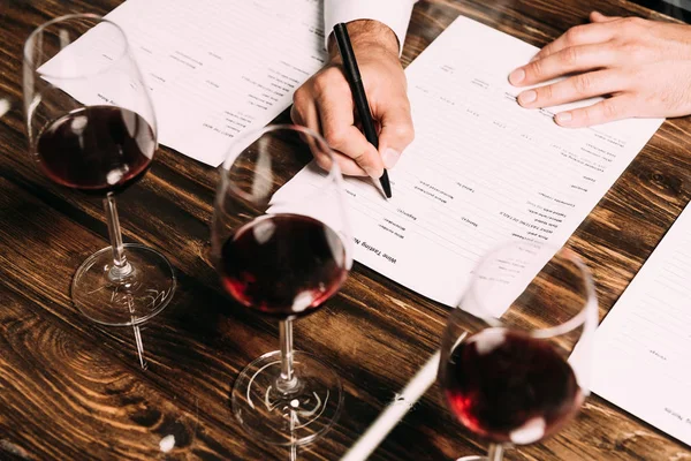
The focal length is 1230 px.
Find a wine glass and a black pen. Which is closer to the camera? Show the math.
Wine glass: pixel (96, 156), depth ≈ 73.1 cm
Black pen: pixel (359, 95), depth ≈ 86.0 cm
Compare the depths: 73.1 < 86.0
Closer: wine glass
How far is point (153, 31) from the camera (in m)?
0.97
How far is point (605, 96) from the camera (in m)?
0.93
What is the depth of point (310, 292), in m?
0.68
